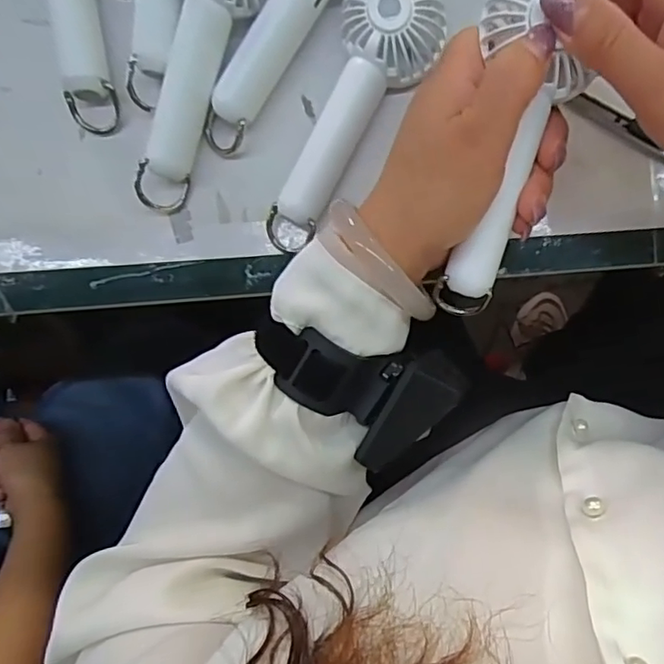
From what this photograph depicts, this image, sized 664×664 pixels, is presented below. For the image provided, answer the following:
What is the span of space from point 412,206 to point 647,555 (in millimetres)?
169

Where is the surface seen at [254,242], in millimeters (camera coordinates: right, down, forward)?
(-41, -52, 363)

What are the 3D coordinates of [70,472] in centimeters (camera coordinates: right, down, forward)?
(-25.0, 14.5, 60.9)

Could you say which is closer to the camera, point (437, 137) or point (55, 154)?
point (437, 137)

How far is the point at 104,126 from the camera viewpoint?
1.226 feet

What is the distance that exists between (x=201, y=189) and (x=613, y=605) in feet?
1.029

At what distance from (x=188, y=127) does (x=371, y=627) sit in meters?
0.292

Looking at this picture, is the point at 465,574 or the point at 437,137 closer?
the point at 465,574

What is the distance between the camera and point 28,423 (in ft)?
2.036

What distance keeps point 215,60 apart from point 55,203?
13.5cm

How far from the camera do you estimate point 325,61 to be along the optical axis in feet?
1.138

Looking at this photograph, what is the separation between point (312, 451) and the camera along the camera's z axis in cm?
27.8

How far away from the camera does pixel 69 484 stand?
0.600 meters

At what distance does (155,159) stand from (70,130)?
6.7 centimetres

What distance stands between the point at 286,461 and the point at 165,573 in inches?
2.90

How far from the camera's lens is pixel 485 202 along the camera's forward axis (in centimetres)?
24.4

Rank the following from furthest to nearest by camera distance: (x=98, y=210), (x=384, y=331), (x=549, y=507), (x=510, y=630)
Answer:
(x=98, y=210) > (x=384, y=331) > (x=549, y=507) > (x=510, y=630)

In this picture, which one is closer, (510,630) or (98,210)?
(510,630)

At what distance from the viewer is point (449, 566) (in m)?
0.195

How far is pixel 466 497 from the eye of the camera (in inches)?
9.05

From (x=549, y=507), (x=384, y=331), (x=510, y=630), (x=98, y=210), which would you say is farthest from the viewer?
(x=98, y=210)

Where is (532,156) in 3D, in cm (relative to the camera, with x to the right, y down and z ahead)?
(9.6, -8.1, 25.7)

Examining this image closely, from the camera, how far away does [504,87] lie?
221 millimetres
